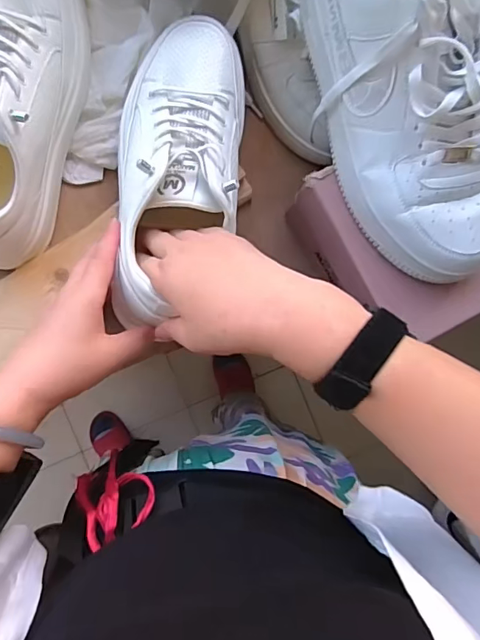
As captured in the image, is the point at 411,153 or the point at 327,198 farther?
the point at 327,198

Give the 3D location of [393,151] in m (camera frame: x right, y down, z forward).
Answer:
(0.111, -0.123, 0.363)

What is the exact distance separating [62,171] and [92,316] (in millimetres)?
188

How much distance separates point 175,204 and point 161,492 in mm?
216

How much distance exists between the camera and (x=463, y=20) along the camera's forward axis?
324mm

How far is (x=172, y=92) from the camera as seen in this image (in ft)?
1.277

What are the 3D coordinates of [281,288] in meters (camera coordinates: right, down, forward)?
(0.024, -0.018, 0.289)

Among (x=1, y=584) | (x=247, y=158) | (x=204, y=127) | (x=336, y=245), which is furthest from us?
(x=247, y=158)

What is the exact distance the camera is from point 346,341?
0.270 meters

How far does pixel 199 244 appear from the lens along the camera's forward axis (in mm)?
325

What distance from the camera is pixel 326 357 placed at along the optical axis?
271mm

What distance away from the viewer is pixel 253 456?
39.4 centimetres

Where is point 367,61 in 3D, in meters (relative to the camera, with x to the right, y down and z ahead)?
(0.086, -0.177, 0.340)

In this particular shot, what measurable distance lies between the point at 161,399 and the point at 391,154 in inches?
39.69

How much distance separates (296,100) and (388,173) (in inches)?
6.05

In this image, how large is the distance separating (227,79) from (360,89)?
12.0 cm

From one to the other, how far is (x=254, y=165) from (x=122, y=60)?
16.1 centimetres

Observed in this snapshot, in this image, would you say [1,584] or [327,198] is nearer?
[1,584]

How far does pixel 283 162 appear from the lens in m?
0.514

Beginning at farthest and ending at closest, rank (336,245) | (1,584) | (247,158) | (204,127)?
(247,158), (336,245), (204,127), (1,584)

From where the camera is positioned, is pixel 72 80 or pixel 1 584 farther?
pixel 72 80

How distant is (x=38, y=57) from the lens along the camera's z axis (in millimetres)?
375

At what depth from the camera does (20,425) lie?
1.022 ft
